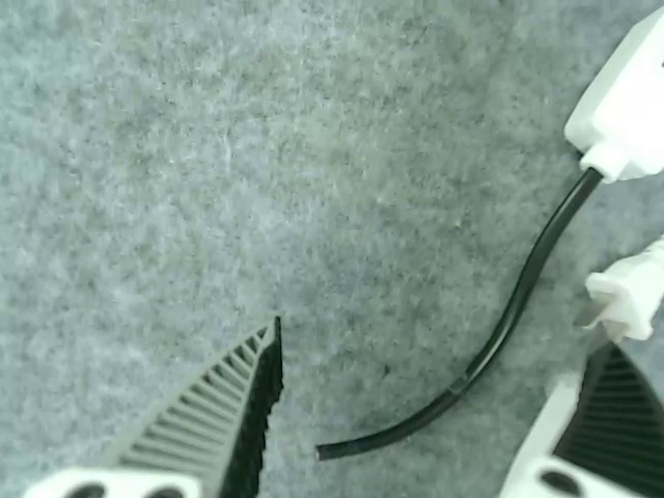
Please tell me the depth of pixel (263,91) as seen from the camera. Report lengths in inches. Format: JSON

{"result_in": 5.6}

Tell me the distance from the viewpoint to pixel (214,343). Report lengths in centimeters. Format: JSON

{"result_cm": 14.0}

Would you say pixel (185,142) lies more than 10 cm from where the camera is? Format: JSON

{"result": true}

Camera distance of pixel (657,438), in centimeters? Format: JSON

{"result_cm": 8.2}

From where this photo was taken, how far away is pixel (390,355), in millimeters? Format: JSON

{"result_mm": 147}

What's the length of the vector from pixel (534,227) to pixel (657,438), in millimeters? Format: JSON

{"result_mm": 83}

